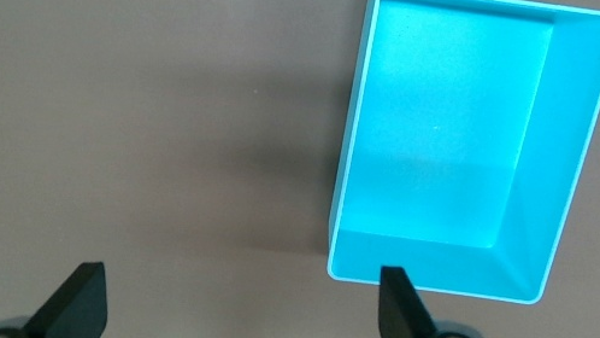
Q1. left or right of the jaws: the empty turquoise bin seen at x=575, y=168
A1. From the hand's current position, the empty turquoise bin seen at x=575, y=168 is to the right.

Q2. How far ahead of the fingertips is the empty turquoise bin seen at x=575, y=168, measured along the gripper's pointing direction?
A2. Looking down the gripper's axis, the fingertips are behind the empty turquoise bin seen at x=575, y=168 by 12.0 inches.

